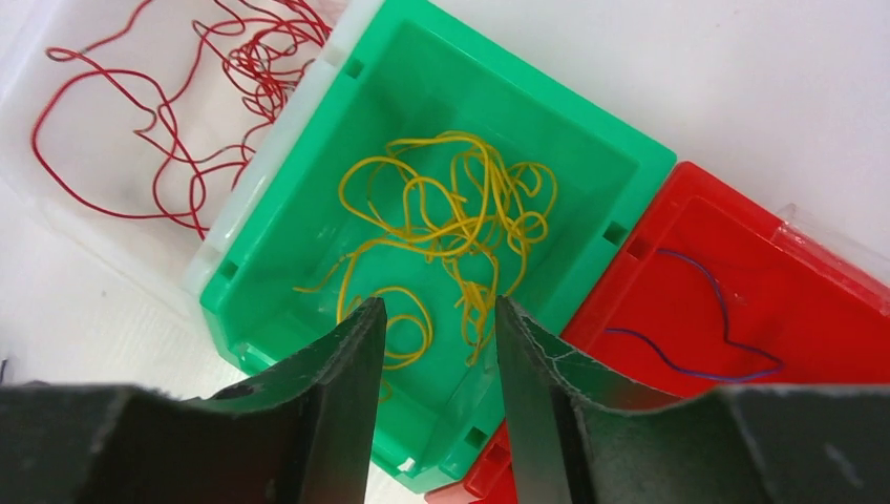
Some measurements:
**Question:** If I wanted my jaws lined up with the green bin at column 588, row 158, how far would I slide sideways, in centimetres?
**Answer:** My estimate is 5.8 cm right.

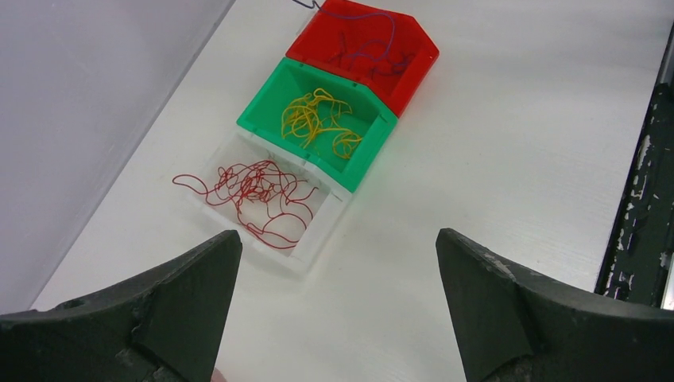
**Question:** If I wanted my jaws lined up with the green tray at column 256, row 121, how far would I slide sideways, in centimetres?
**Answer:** My estimate is 11.6 cm left.

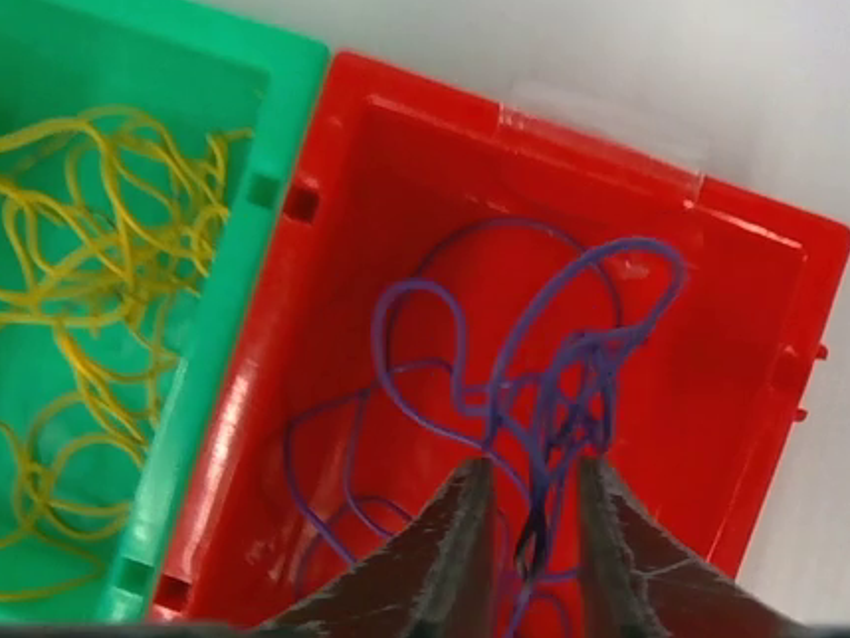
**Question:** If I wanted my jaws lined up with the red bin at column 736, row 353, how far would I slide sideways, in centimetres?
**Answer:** My estimate is 4.7 cm right.

